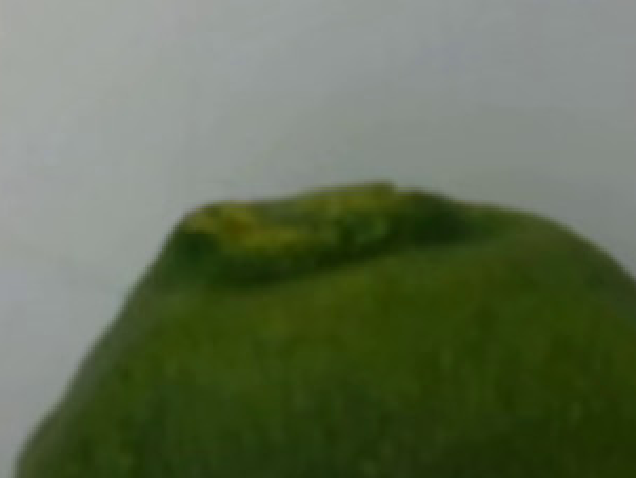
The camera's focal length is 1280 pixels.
the surface at (x=283, y=171) rearward offset from the green fruit at (x=407, y=466) (centimetres): 5.8
the surface at (x=232, y=420) camera depth (centimetres): 8.0
measured depth of the surface at (x=356, y=337) (centimetres): 8.2
the surface at (x=422, y=399)/the surface at (x=257, y=118) closer to camera: surface at (x=422, y=399)
3D distance between the surface at (x=422, y=399) and the surface at (x=597, y=447) (centimetres): 1.1
line length the surface at (x=232, y=420) to the green fruit at (x=407, y=466) (centimetres): 1.1
